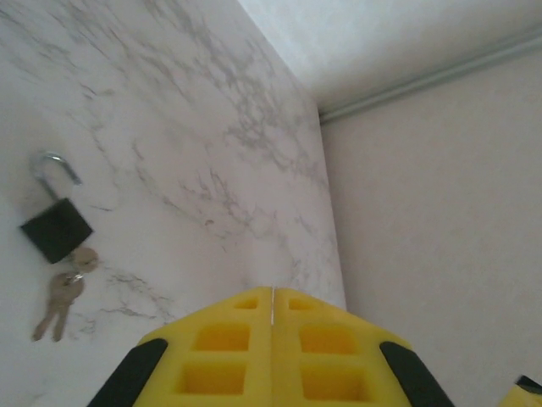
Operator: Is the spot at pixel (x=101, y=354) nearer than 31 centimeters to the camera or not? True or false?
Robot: true
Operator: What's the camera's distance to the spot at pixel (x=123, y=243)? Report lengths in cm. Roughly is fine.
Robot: 25 centimeters
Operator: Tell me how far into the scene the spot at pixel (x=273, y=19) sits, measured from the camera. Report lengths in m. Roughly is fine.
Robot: 0.58 meters
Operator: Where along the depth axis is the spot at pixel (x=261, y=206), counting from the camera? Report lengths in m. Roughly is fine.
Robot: 0.45 meters
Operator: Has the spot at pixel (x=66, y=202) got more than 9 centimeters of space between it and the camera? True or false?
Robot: true
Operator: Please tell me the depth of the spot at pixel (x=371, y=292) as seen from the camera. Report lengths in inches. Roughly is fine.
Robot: 27 inches
